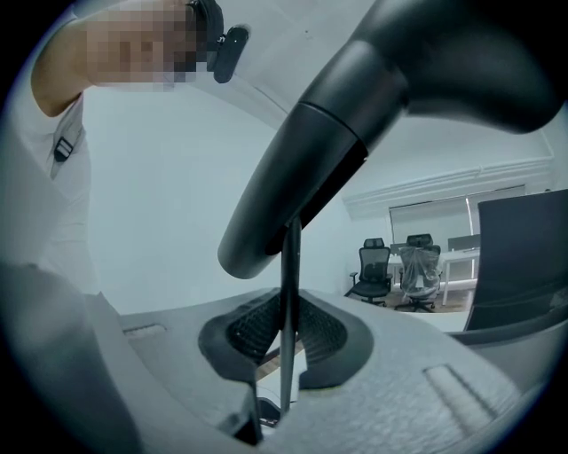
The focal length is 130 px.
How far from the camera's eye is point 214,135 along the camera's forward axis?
35.52 inches

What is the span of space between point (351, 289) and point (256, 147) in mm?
2239

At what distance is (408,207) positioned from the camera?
227.4cm

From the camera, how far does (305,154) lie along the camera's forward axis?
0.291ft

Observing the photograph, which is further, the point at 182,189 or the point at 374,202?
the point at 374,202

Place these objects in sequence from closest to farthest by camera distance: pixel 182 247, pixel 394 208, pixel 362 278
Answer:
pixel 182 247 → pixel 362 278 → pixel 394 208

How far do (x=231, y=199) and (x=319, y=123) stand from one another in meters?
1.004

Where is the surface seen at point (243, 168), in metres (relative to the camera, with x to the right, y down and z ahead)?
(-0.364, -0.477, 1.079)

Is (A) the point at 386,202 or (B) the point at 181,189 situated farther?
(A) the point at 386,202

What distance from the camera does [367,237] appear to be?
8.826 feet

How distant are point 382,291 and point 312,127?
224.3 centimetres

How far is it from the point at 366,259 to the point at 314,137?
2.485 meters

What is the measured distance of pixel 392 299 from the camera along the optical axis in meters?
2.016

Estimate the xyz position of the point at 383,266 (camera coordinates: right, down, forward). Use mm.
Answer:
(1587, 687, 1841)

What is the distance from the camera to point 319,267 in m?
1.716

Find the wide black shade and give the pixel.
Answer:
(374, 133)

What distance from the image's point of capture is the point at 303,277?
1.458 meters

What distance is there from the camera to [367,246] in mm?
2097
